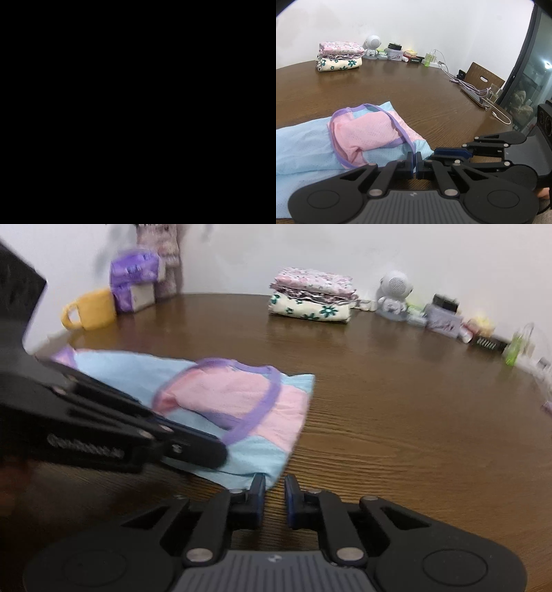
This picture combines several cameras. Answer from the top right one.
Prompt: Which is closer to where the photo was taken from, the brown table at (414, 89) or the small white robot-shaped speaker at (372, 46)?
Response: the brown table

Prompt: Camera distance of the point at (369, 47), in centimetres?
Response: around 55.4 centimetres

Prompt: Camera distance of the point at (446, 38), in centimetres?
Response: around 93.9 centimetres

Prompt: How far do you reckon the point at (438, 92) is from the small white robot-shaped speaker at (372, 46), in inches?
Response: around 16.8 inches

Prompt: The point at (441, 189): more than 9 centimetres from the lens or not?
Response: no

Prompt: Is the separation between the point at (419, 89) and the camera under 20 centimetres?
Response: no

